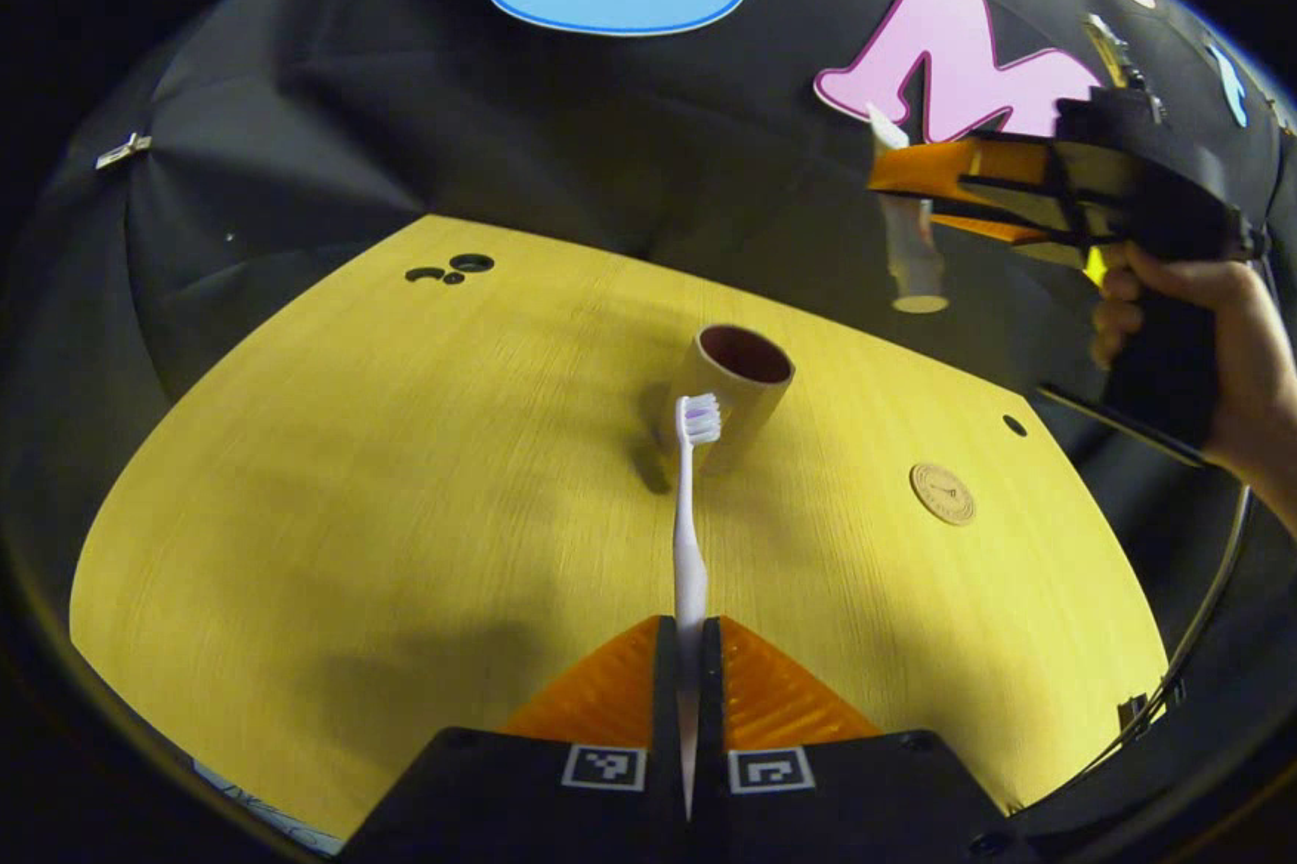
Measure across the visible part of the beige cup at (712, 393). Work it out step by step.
Actual size ≈ 7.1 cm
Edges: (674, 373), (763, 421)
Size in pixels = sqrt((763 - 674)^2 + (421 - 373)^2) = 101 px
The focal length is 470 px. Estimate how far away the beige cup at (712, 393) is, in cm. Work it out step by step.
Depth = focal length * actual size / size in pixels = 470 * 7.1 / 101 = 33.0 cm
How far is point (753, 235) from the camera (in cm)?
55.0
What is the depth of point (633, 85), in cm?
38.1
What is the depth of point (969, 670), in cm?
27.3
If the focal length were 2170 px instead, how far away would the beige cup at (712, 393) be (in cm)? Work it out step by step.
Depth = focal length * actual size / size in pixels = 2170 * 7.1 / 101 = 152.5 cm
